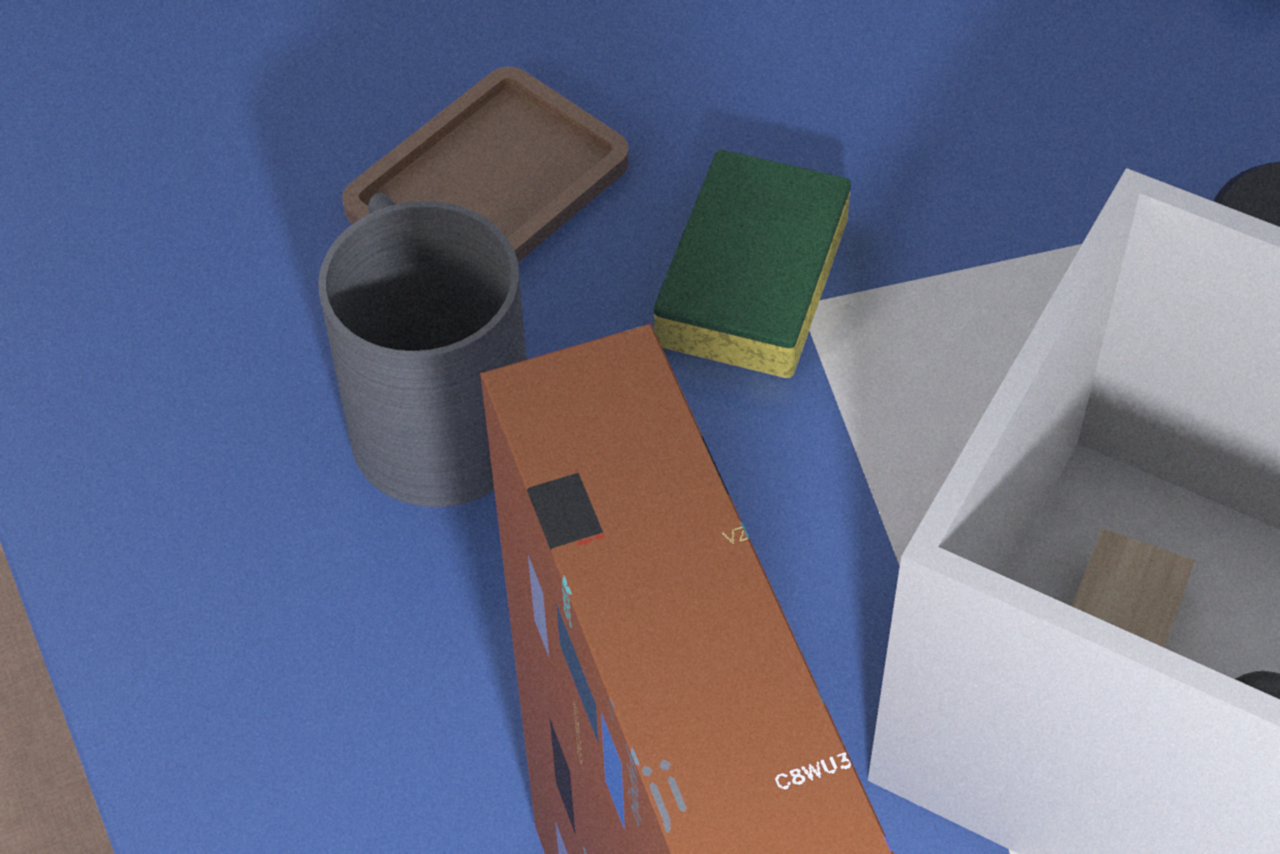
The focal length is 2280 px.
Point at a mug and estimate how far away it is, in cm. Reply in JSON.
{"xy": [421, 305], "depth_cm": 100.3}
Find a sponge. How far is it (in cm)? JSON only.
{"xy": [752, 263], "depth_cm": 103.2}
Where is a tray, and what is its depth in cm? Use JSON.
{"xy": [501, 159], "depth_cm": 110.5}
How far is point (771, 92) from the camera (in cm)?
113.3
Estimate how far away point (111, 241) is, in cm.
108.3
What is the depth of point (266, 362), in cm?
104.0
